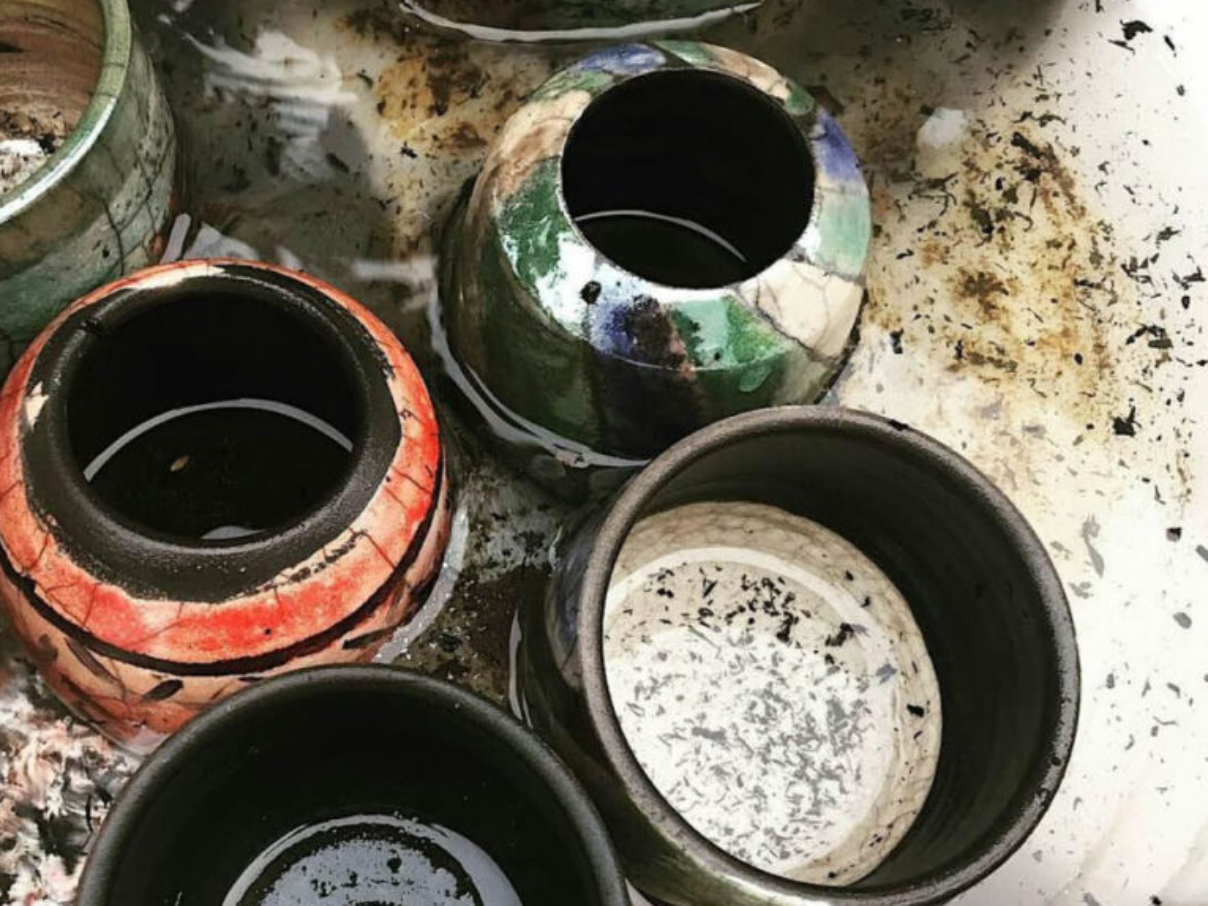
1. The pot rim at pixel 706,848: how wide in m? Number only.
0.092
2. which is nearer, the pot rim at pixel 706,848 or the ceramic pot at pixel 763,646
pot rim
